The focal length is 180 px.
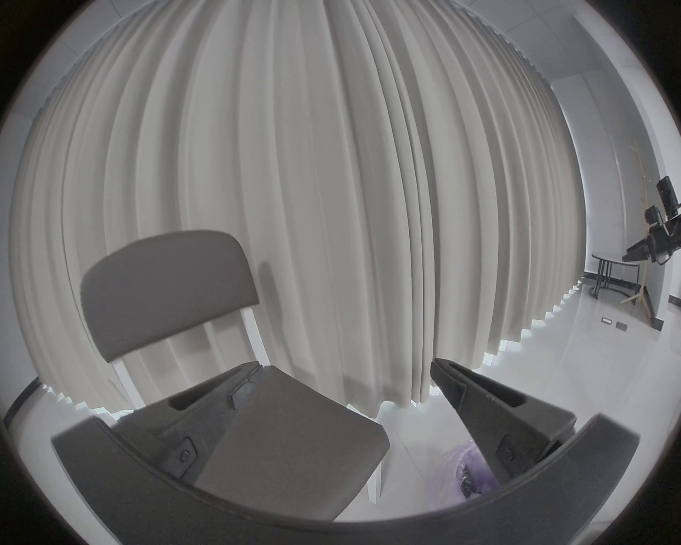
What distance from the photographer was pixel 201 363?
1.590ft

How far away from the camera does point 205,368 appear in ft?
1.620

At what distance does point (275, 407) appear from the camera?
305 millimetres

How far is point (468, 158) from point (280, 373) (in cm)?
101.1

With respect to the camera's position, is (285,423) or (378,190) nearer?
(285,423)

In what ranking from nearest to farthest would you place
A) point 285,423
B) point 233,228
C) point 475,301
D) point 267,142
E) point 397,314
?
1. point 285,423
2. point 267,142
3. point 233,228
4. point 397,314
5. point 475,301

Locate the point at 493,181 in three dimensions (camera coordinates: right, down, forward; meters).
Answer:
(0.625, -0.382, 0.566)

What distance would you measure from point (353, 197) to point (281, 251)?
0.241m

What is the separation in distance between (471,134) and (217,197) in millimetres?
972

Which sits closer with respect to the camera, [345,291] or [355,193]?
[355,193]

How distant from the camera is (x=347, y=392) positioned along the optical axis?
679 mm

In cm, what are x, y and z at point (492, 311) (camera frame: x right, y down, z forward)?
(69.5, 17.3, 68.9)

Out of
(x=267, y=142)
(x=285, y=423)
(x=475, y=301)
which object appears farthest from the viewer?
(x=475, y=301)

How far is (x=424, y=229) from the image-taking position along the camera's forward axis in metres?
0.522

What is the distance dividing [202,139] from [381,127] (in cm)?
52.4

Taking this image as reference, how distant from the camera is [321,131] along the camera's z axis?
0.459m

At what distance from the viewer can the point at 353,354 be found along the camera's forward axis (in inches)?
23.79

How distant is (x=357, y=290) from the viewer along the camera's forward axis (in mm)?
530

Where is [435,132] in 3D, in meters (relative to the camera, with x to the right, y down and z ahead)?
(0.339, -0.511, 0.514)

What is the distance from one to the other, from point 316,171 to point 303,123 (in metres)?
0.165

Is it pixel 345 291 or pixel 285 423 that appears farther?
pixel 345 291

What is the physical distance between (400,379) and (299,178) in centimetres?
77.7

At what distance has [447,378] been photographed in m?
0.067
